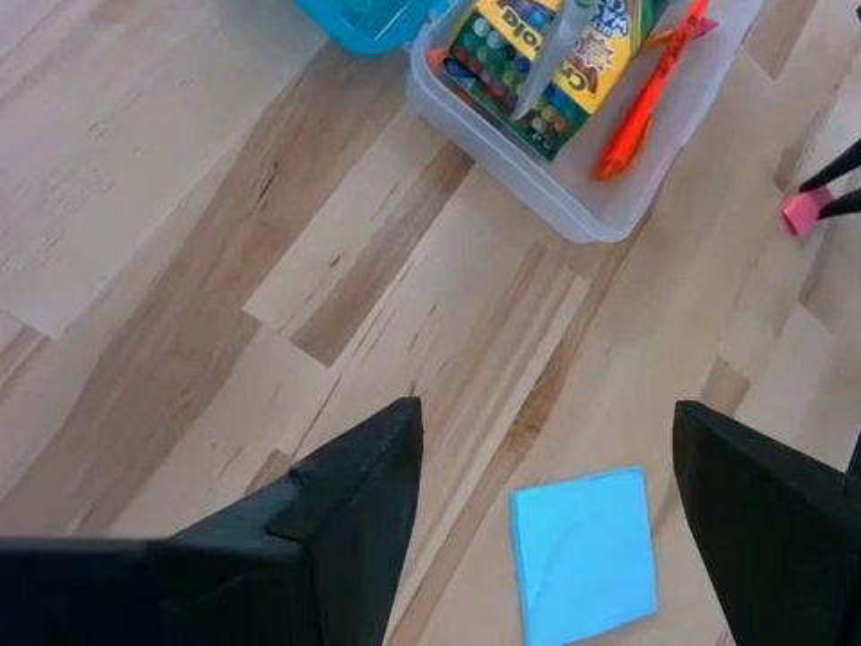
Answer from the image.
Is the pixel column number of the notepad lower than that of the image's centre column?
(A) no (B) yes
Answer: (A) no
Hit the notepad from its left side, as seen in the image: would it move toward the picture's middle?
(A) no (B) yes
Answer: (A) no
